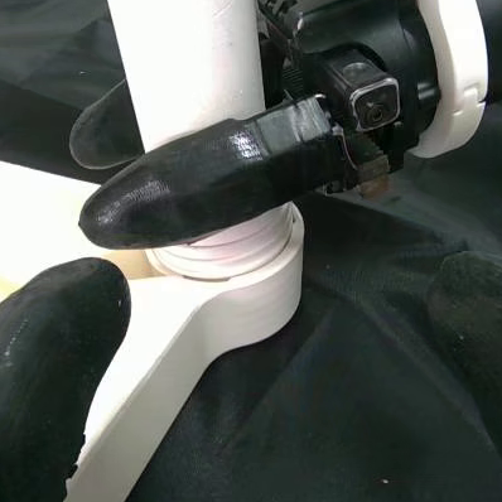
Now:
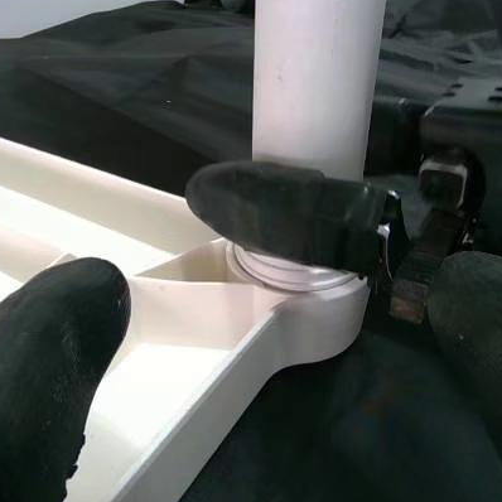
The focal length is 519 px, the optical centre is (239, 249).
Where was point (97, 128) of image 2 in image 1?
[10, 111]
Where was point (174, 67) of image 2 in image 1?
[84, 33]
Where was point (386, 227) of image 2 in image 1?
moved
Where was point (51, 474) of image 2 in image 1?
on the gripper
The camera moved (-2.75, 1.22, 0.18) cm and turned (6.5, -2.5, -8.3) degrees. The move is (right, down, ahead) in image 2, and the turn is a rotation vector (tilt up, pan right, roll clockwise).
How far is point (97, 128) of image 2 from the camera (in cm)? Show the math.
In image 1: (10, 111)
Lens distortion: small
Without the rotation = (10, 111) rotated by (-6.5, 2.5, 8.3) degrees = (59, 146)
Parallax in x = 59 − 97 = -38 px
Pixels from centre = 59 − 239 = -180 px
Depth = (focal length × move right − pixels from centre × move ahead) / parallax = (519 × (-2.75) − (-180) × 0.18) / (-38) = (-1427.25 − (-32.4)) / (-38) = -1394.85 / (-38) = 36.7 cm
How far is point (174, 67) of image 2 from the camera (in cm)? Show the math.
In image 1: (84, 33)
Lens distortion: small
Without the rotation = (84, 33) rotated by (-6.5, 2.5, 8.3) degrees = (141, 84)
Parallax in x = 141 − 174 = -33 px
Pixels from centre = 141 − 239 = -98 px
Depth = (focal length × move right − pixels from centre × move ahead) / parallax = (519 × (-2.75) − (-98) × 0.18) / (-33) = (-1427.25 − (-17.64)) / (-33) = -1409.61 / (-33) = 42.7 cm
